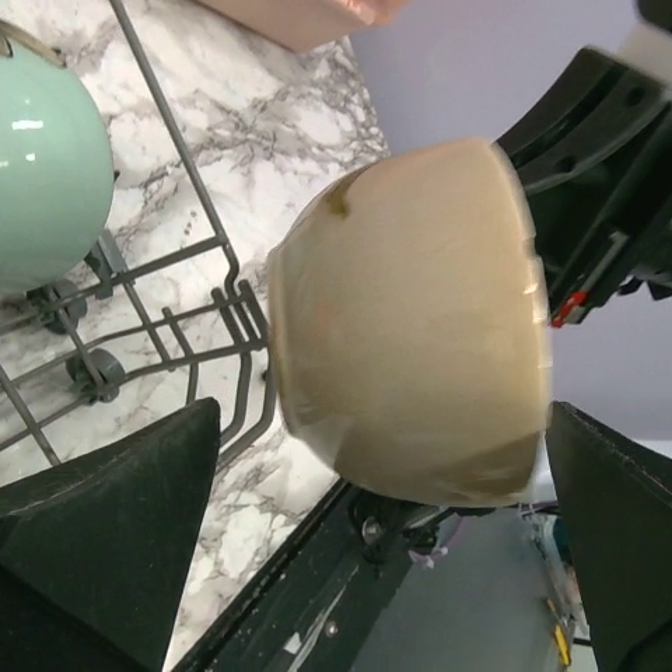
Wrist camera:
How wide is the beige bowl at pixel [412, 349] from the gripper's point of view?
A. 3 inches
B. 6 inches
=> A
From where the camera stands, is the pale teal bowl at pixel [32, 154] or the beige bowl at pixel [412, 349] closer?
A. the beige bowl
B. the pale teal bowl
=> A
